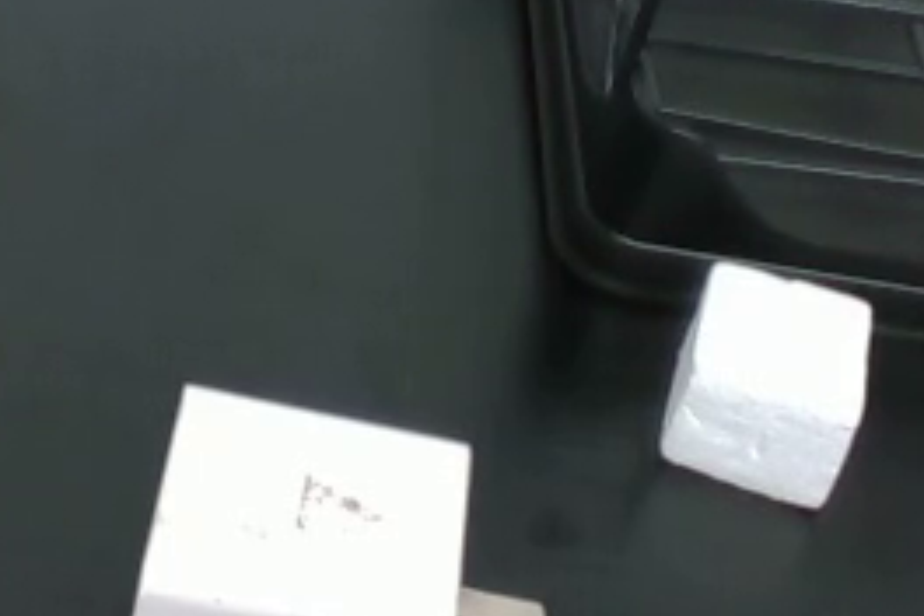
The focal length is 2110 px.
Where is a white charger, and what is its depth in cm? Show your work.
Position in the image: (306, 558)
Endpoints: (155, 524), (541, 607)
Span in pixels = √((541 − 155)² + (607 − 524)²) = 395 px
Physical span ≈ 7.1 cm
Depth = focal length × physical span / span in pixels = 2110 × 7.1 / 395 = 37.9 cm
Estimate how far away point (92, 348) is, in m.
0.431
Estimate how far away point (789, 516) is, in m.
0.427
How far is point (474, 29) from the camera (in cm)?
54.2
